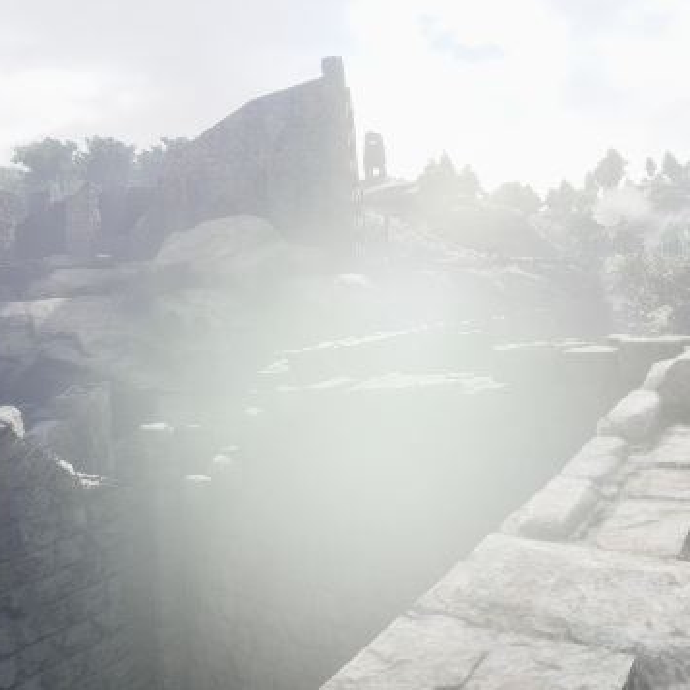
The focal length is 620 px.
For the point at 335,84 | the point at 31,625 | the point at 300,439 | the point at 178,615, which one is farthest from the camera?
the point at 335,84

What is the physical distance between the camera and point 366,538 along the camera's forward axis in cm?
907

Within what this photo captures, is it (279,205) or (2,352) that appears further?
(279,205)

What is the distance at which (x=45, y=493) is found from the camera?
10456 mm

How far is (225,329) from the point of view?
27.8 metres

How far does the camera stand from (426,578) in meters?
8.46

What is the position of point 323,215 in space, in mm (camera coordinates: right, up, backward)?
(-1119, 7766, -36330)

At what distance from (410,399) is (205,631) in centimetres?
581

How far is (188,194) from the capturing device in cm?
3678

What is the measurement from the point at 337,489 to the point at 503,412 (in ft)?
9.68

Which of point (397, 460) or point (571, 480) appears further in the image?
point (397, 460)

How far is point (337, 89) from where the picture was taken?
116 ft

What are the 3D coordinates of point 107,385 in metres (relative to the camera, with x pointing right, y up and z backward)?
(-8.47, -1.21, -24.97)

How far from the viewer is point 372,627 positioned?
9.09 m

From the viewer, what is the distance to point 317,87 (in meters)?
35.7

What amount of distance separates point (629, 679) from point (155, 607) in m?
11.4

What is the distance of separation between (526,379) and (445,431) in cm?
140

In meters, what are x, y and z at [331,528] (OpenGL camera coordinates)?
(-0.10, -2.51, -9.48)

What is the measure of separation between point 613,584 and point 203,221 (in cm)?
3713

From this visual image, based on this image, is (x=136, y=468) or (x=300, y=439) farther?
(x=136, y=468)

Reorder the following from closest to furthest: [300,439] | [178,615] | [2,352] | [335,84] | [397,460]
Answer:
[397,460]
[300,439]
[178,615]
[2,352]
[335,84]

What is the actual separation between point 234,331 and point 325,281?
5321 mm

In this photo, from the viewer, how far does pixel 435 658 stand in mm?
1579
